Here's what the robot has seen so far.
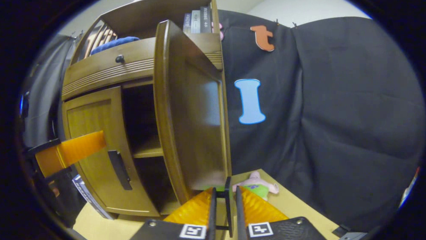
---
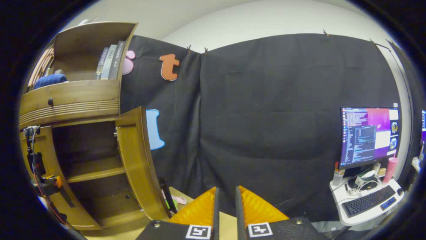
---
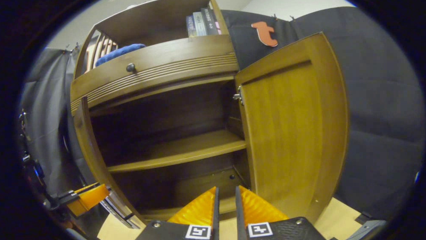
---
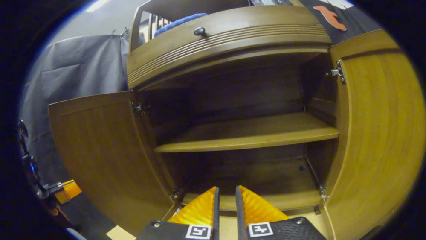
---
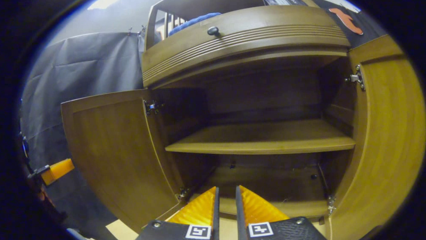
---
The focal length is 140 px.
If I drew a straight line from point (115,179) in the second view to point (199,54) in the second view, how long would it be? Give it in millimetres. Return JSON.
{"value_mm": 1469}
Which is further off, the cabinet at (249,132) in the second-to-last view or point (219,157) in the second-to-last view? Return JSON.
{"value": "point (219,157) in the second-to-last view"}
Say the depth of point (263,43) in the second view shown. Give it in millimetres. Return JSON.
{"value_mm": 896}
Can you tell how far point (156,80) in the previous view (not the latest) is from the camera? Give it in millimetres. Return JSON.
{"value_mm": 343}
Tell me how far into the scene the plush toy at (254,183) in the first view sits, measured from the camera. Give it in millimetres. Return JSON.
{"value_mm": 577}
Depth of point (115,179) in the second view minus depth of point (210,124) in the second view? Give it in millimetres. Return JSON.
{"value_mm": -585}
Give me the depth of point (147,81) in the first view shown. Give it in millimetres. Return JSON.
{"value_mm": 316}
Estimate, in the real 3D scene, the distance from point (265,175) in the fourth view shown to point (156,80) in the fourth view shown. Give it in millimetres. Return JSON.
{"value_mm": 578}
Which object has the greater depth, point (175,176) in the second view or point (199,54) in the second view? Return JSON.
{"value": "point (199,54) in the second view"}
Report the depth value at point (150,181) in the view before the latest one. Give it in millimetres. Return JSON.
{"value_mm": 366}
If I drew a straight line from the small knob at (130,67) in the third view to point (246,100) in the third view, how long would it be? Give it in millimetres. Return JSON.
{"value_mm": 326}
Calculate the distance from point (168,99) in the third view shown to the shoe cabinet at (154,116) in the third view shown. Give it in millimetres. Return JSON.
{"value_mm": 111}
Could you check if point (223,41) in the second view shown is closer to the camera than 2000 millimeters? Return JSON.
{"value": true}
